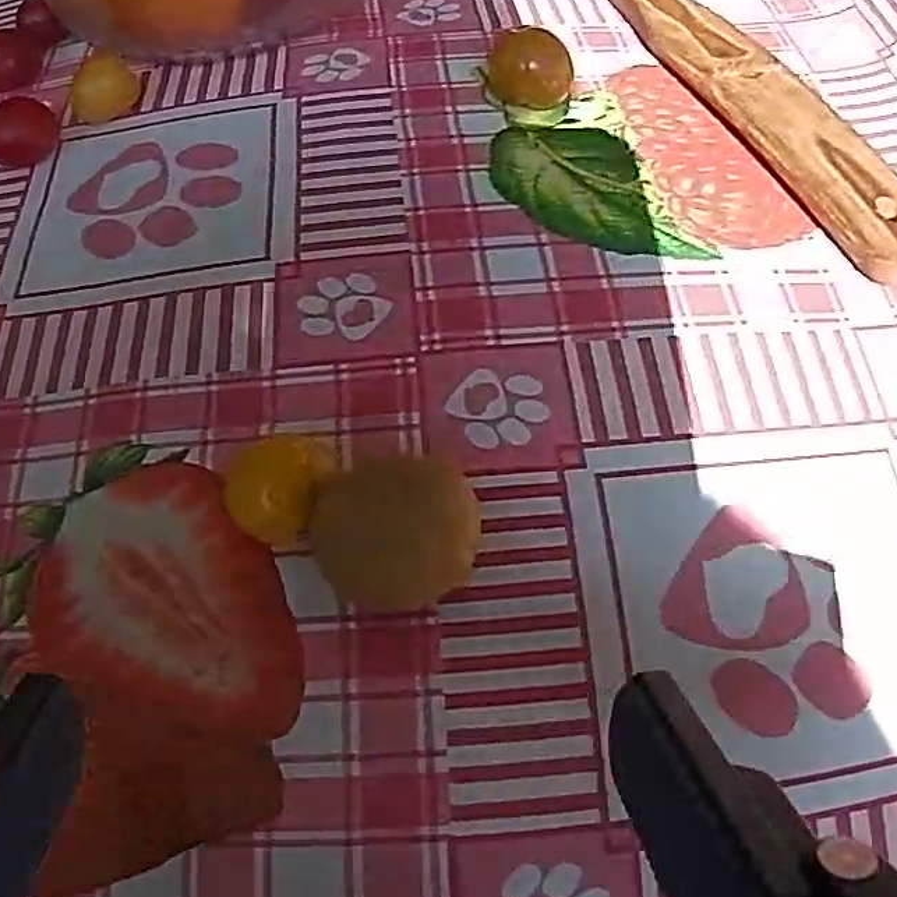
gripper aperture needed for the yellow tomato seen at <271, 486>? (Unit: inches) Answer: 0.7
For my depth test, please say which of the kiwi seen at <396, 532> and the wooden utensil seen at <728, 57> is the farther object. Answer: wooden utensil
